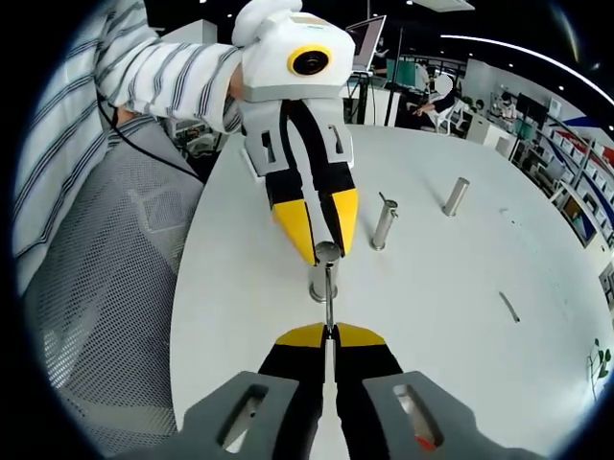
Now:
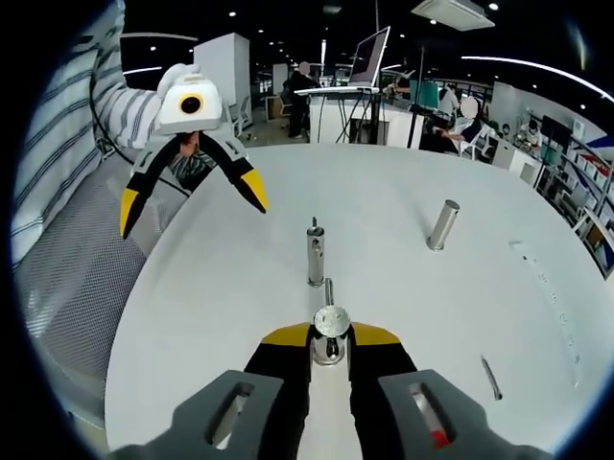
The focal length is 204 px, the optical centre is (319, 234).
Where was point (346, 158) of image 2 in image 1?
[352, 138]
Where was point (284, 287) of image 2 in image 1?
[354, 255]
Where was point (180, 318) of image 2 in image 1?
[260, 305]
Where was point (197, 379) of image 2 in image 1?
hidden
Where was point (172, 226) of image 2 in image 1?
[200, 214]
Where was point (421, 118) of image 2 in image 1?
[397, 95]
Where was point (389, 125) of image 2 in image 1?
[366, 102]
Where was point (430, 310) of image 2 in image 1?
[459, 260]
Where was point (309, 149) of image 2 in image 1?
hidden
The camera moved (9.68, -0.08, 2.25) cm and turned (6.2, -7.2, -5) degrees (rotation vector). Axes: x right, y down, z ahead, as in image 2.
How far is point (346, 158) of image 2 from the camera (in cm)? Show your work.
Match in image 1: (352, 138)
Lens distortion: too large to triangulate
Depth by eye: about 46.2 cm
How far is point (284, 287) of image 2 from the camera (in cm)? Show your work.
Match in image 1: (354, 255)
Lens distortion: small
Without the rotation = (354, 255) rotated by (-6.2, 7.2, 5) degrees = (379, 283)
Parallax in x = 379 - 284 = 95 px
Pixels from centre = 379 - 319 = 60 px
Depth = (focal length * move right - pixels from centre * move ahead) / parallax = (204 * 9.68 - 60 * 2.25) / 95 = (1974.72 - 135) / 95 = 1839.72 / 95 = 19.4 cm
